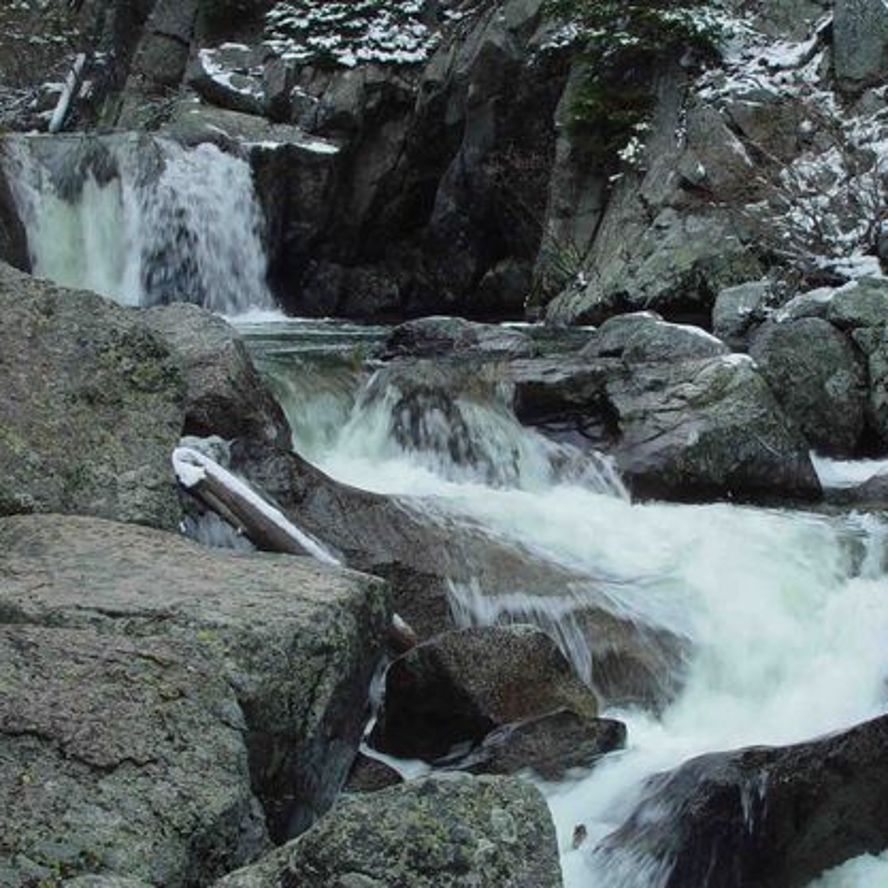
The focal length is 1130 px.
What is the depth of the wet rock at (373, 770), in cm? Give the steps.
Opposite edges: (346, 778), (403, 778)
True span ~ 27.8 cm
Span in pixels = 403 - 346 = 57 px
Distance from the camera = focal length * true span / span in pixels = 1130 * 27.8 / 57 = 551.1 cm
